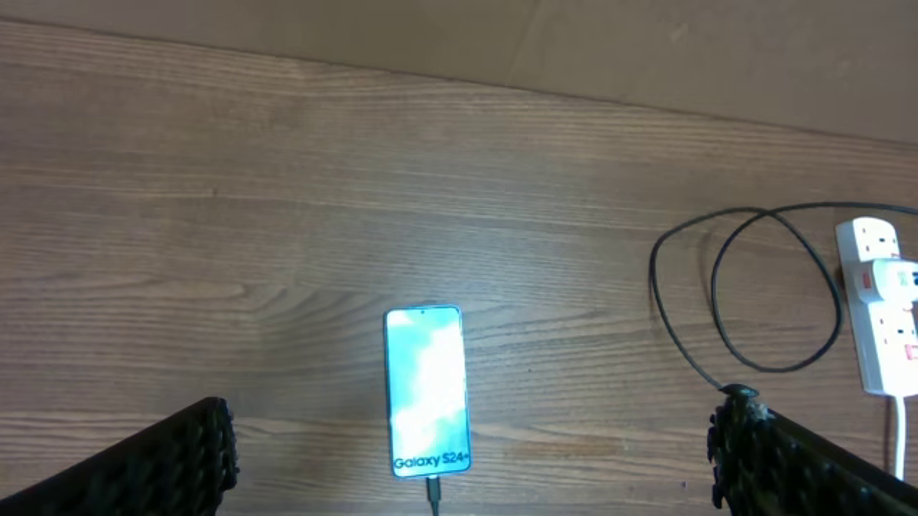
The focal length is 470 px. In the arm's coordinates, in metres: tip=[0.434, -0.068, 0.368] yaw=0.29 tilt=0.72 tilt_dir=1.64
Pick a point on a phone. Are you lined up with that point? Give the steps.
Phone: pixel (425, 350)
Where the gripper would land if lowered straight down: (385, 382)
Error right in the image: about 0.038 m
Error up in the image: about 0.032 m
Image right, in the arm's axes = (cos(yaw), sin(yaw)) = (cos(0.29), sin(0.29)) = (0.958, 0.286)
Image up, in the arm's axes = (-sin(yaw), cos(yaw)) = (-0.286, 0.958)
Move = error right * image right + error up * image up = 0.038 * (0.958, 0.286) + 0.032 * (-0.286, 0.958) = (0.027, 0.042) m
Target = tip + move = (0.434, -0.068) + (0.027, 0.042) = (0.461, -0.026) m
Distance to move = sqrt(0.027^2 + 0.042^2) = 0.050 m
Lined up (within 0.02 m)? 0.050 >= 0.02, so no
